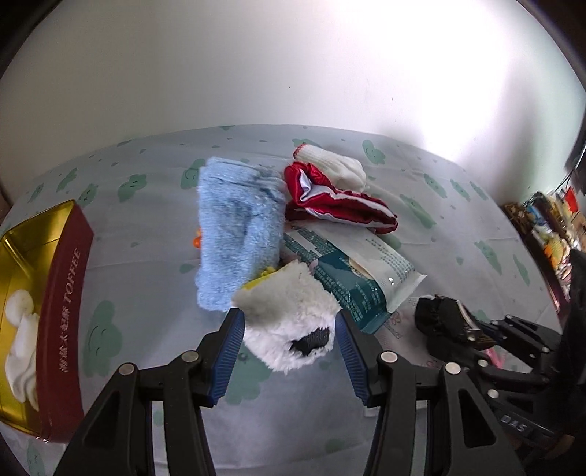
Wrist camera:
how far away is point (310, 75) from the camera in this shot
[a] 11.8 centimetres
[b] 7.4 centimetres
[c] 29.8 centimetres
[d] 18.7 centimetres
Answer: [c] 29.8 centimetres
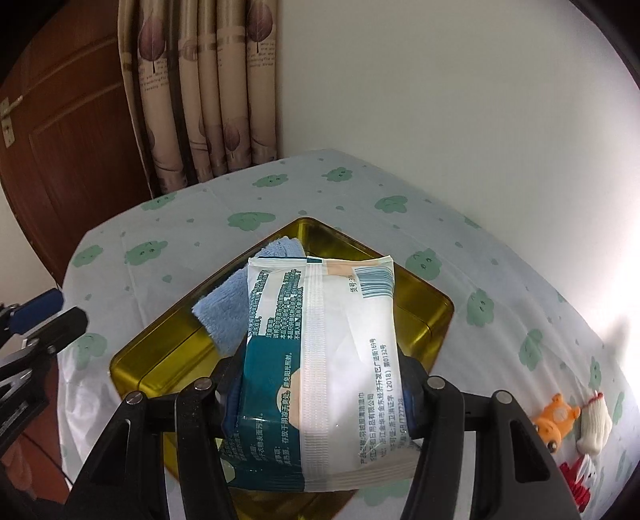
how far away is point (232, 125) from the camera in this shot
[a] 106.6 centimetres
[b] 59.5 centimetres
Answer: [b] 59.5 centimetres
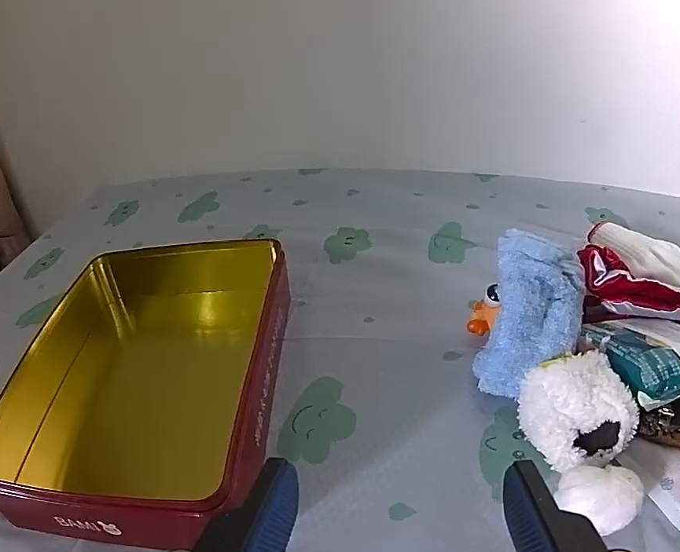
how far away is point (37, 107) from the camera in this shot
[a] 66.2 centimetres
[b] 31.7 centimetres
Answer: [a] 66.2 centimetres
